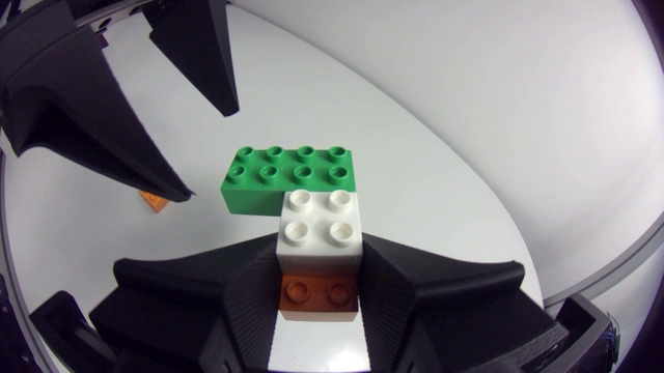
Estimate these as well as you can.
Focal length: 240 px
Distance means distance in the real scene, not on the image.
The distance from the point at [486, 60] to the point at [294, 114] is 18.4 in.
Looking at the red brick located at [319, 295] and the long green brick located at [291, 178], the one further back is the long green brick.
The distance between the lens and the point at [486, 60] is 16.3 in.
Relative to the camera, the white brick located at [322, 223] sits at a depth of 3.6 in.
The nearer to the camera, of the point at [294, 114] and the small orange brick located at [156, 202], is the small orange brick located at [156, 202].
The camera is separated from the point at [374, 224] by 13.1 in.
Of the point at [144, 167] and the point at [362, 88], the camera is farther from the point at [362, 88].
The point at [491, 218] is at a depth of 18.4 in.
